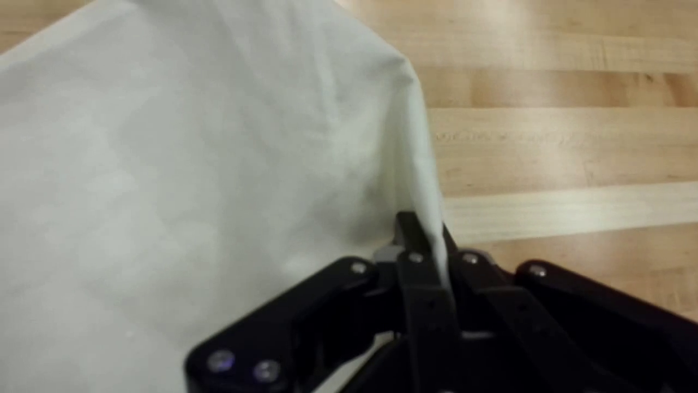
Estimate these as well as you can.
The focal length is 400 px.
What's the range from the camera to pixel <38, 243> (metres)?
0.175 metres.
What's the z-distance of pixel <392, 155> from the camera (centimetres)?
19.4 centimetres.
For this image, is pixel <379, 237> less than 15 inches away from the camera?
Yes.
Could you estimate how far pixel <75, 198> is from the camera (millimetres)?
183 millimetres.
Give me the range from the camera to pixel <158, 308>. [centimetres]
18.4 centimetres.
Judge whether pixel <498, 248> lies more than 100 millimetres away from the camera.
Yes.
